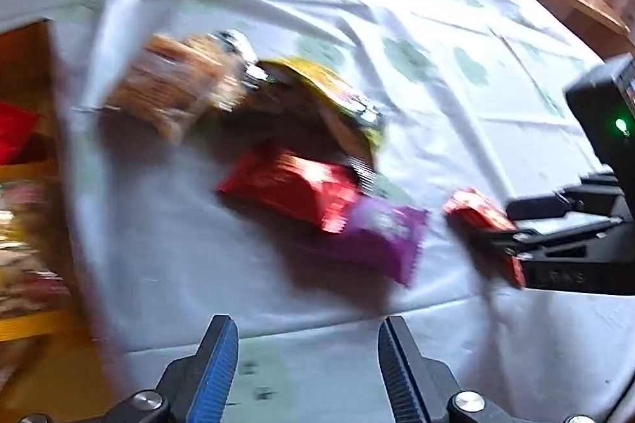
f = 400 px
Suppose the robot is aiming for the red snack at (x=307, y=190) but is positioned above the red foil packet at (x=468, y=204) by mistake. To fix this, should it move right or left?

Left

To pass between the red foil packet at (x=468, y=204) and the red snack without going around either, which side of the red snack should the fingers skim past, left or right?

Right

